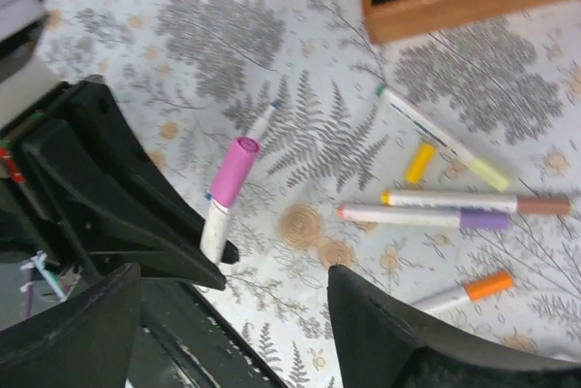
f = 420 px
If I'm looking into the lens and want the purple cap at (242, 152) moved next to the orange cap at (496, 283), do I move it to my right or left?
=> left
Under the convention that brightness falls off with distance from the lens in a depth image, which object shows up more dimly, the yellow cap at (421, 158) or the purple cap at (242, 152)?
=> the yellow cap
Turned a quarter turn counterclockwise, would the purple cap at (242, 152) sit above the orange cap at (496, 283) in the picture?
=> no
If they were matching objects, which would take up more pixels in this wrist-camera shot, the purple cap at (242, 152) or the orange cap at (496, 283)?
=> the purple cap
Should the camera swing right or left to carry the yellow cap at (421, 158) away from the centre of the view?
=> left
